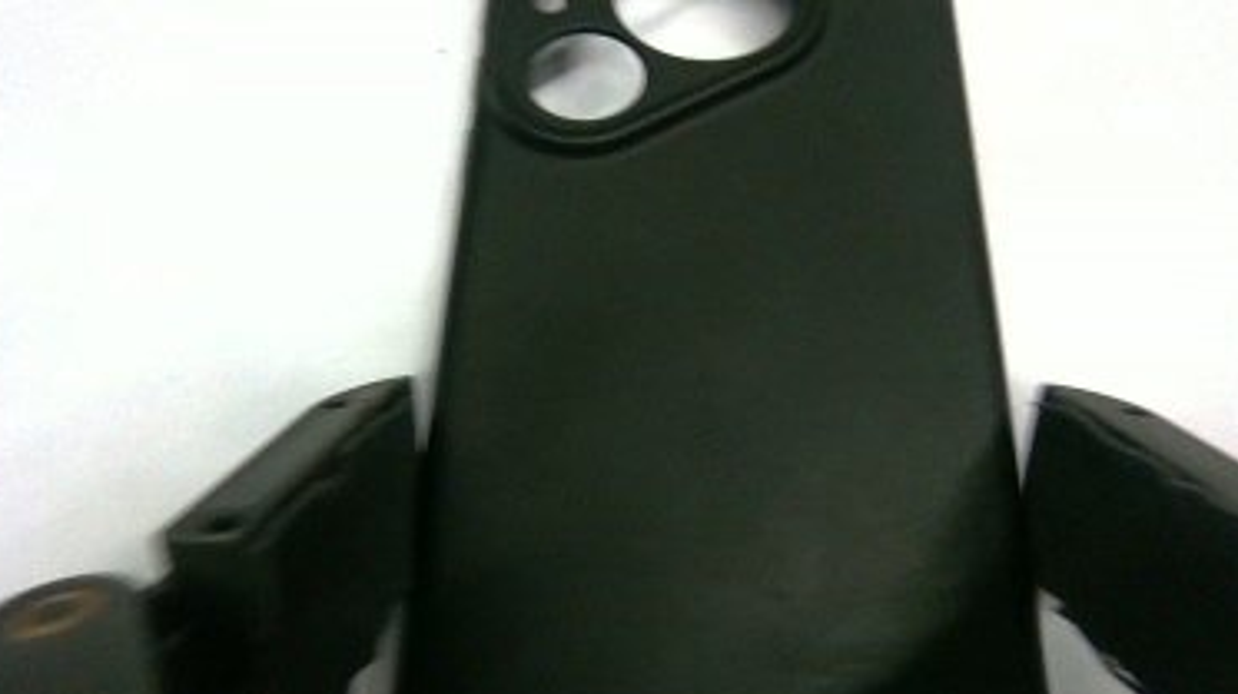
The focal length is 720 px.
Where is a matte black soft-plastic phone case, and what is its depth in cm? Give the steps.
Location: (725, 606)
Edges: (439, 398), (1004, 398)
Apparent size = 1004 − 439 = 565 px
Actual size ≈ 7.3 cm
Distance from the camera = focal length × actual size / apparent size = 720 × 7.3 / 565 = 9.3 cm
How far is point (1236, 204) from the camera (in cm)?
11.9
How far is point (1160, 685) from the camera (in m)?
0.071
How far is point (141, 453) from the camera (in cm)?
10.4
